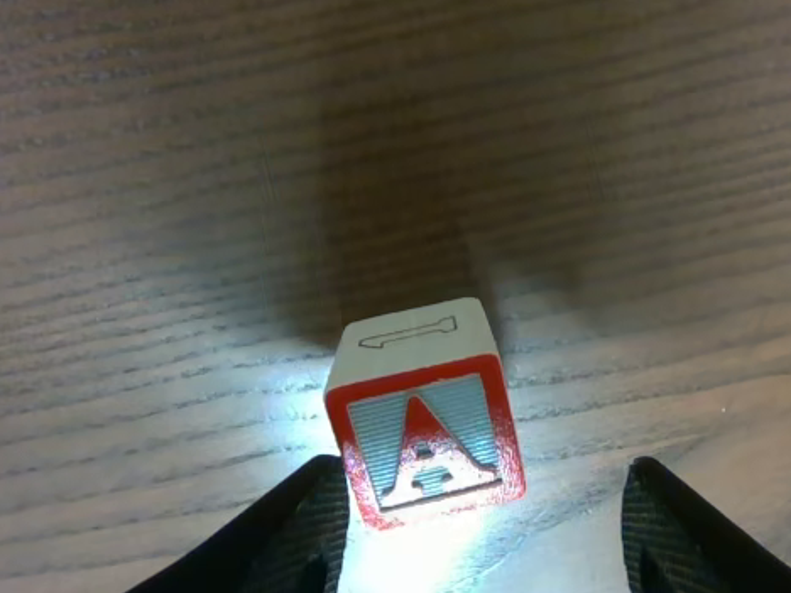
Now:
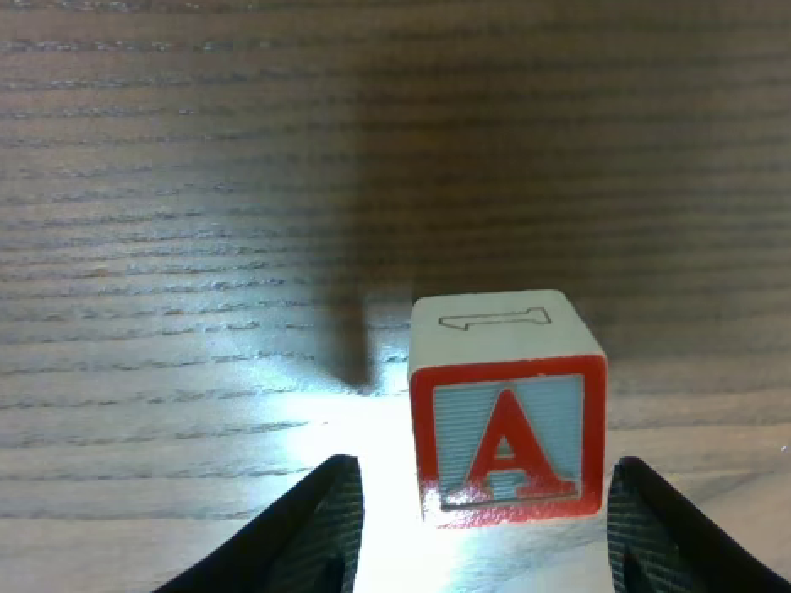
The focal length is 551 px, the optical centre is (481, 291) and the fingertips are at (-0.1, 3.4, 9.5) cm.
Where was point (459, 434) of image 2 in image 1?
[380, 442]
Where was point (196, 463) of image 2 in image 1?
[178, 502]
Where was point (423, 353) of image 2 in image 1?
[339, 375]
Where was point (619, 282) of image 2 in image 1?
[556, 275]
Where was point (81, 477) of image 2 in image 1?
[76, 530]
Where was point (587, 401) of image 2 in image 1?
[488, 396]
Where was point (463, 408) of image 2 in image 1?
[379, 418]
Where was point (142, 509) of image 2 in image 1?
[136, 551]
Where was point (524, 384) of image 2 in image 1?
[428, 389]
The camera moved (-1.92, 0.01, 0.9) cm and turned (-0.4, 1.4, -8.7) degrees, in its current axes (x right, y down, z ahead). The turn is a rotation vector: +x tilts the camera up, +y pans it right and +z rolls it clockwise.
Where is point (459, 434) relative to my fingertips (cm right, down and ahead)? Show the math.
Match in image 1: (380, 442)
Lens distortion: small
Corrected for the turn = (380, 442) rotated by (0.4, -1.4, 8.7) degrees = (345, 421)
Shift in x = 345 − 459 = -114 px
Pixels from centre = 345 − 481 = -136 px
Depth = (focal length × move right − pixels from centre × move ahead) ÷ shift = (551 × (-1.92) − (-136) × 0.9) ÷ (-114) = (-1057.92 − (-122.4)) ÷ (-114) = -935.52 ÷ (-114) = 8.2 cm
Right of the camera = (x − centre x) × depth ÷ focal length = (459 − 481) × 8.2 ÷ 551 = -0.3 cm
Down from the camera = (y − centre y) × depth ÷ focal length = (434 − 291) × 8.2 ÷ 551 = 2.1 cm
Offset = (right, down, depth) − fingertips = (-0.3, 2.1, 8.2) − (-0.1, 3.4, 9.5) = (-0.2, -1.3, -1.3) cm
Would closing now pinch that exact spot? maybe
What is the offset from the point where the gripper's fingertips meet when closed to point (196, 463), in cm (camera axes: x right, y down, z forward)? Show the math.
Match in image 1: (178, 502)
Lens distortion: small
Corrected for the turn = (178, 502) rotated by (0.4, -1.4, 8.7) degrees = (132, 451)
Shift in x = 132 − 196 = -64 px
Pixels from centre = 132 − 481 = -349 px
Depth = (focal length × move right − pixels from centre × move ahead) ÷ shift = (551 × (-1.92) − (-349) × 0.9) ÷ (-64) = (-1057.92 − (-314.1)) ÷ (-64) = -743.82 ÷ (-64) = 11.6 cm
Right of the camera = (x − centre x) × depth ÷ focal length = (196 − 481) × 11.6 ÷ 551 = -6.0 cm
Down from the camera = (y − centre y) × depth ÷ focal length = (463 − 291) × 11.6 ÷ 551 = 3.6 cm
Offset = (right, down, depth) − fingertips = (-6.0, 3.6, 11.6) − (-0.1, 3.4, 9.5) = (-5.9, 0.2, 2.1) cm
Would closing now pinch that exact spot? no
